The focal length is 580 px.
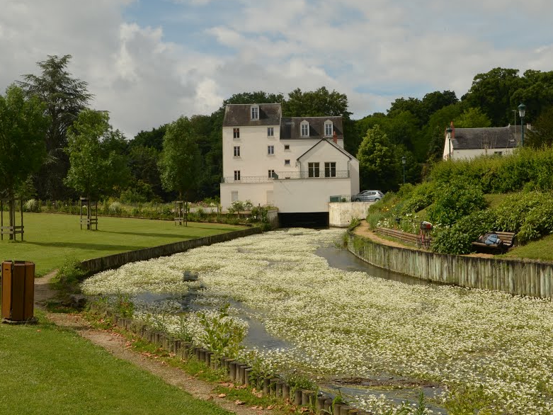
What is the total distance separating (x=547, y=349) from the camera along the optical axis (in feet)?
40.3

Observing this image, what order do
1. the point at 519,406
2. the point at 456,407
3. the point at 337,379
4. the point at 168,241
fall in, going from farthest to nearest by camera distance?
the point at 168,241 > the point at 337,379 > the point at 519,406 > the point at 456,407

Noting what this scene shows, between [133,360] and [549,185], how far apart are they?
2303 centimetres

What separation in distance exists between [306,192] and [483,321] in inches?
2033

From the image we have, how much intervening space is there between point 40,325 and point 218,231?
1387 inches

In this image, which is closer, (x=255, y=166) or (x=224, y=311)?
(x=224, y=311)

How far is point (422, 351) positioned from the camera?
489 inches

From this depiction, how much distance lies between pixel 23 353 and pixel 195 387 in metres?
3.42

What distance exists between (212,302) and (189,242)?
65.9 feet

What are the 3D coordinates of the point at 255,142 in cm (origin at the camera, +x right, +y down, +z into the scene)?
(-275, -874, 7831)

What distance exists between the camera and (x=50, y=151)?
76.2m

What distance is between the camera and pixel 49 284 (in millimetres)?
20670

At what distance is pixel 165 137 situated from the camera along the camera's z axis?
59.8m

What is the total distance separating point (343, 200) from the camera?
211 feet

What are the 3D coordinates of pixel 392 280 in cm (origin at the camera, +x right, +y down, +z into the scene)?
(481, 303, 2382)

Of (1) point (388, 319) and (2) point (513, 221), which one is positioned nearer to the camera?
(1) point (388, 319)

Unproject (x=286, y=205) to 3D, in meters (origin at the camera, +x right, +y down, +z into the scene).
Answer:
(1.16, -0.21, 66.70)

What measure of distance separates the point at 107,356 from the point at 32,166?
2656 cm

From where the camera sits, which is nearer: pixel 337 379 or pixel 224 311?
pixel 337 379

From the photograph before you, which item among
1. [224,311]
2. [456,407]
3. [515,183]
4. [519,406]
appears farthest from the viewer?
[515,183]

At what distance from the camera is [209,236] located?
140ft

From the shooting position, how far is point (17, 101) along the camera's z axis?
3413 cm

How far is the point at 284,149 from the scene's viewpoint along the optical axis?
7796 centimetres
